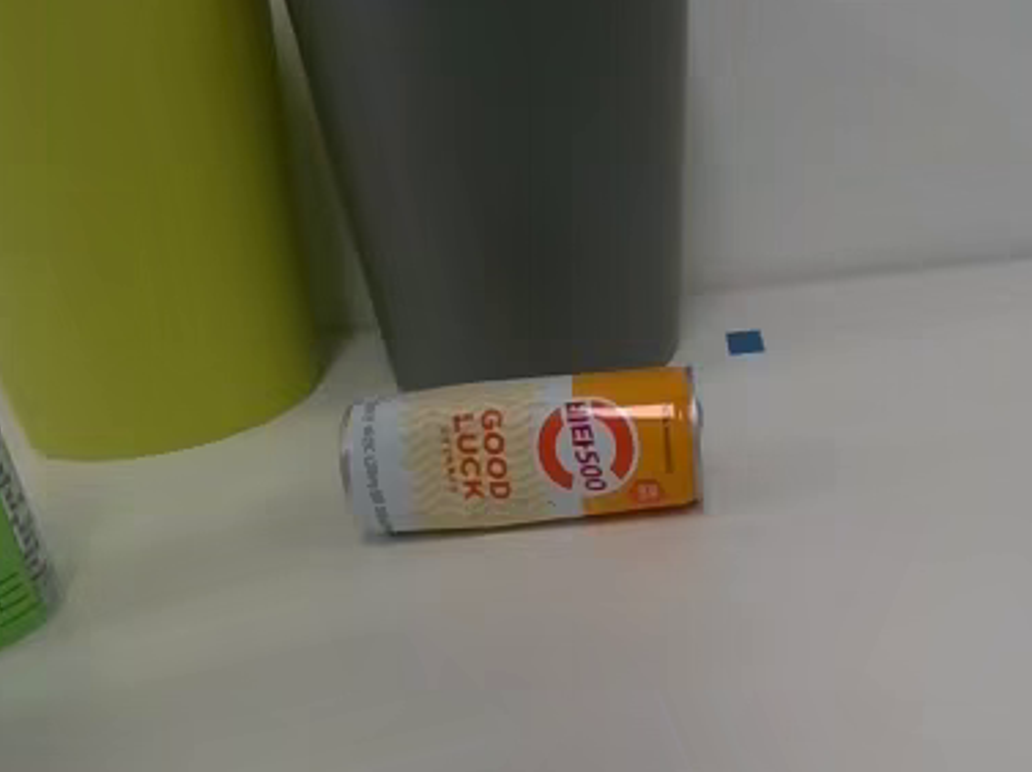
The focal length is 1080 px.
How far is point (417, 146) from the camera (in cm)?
47.1
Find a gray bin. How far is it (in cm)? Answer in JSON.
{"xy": [491, 102], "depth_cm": 45.7}
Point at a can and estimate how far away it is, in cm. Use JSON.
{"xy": [518, 450], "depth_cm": 39.2}
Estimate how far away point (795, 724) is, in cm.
29.6
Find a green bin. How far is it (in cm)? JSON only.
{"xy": [121, 187], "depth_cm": 47.0}
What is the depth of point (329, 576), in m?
0.400
